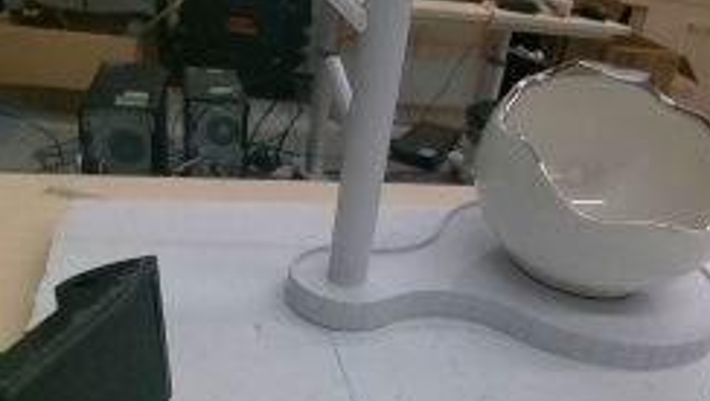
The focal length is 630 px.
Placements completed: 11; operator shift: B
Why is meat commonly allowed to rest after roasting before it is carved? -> Resting allows the juices to redistribute, so that less liquid is lost when the meat is carved.
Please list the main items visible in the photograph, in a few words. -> Bowl, post on a curved base, table, cardboard box, black electronic equipment, cables
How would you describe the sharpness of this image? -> The image is somewhat soft and grainy, with limited fine detail.
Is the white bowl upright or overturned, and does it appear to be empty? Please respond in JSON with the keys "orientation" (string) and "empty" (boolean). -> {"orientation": "upright", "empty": true}
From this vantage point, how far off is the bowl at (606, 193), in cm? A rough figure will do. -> 38 cm
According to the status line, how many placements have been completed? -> According to the status line, 11 placements have been completed.
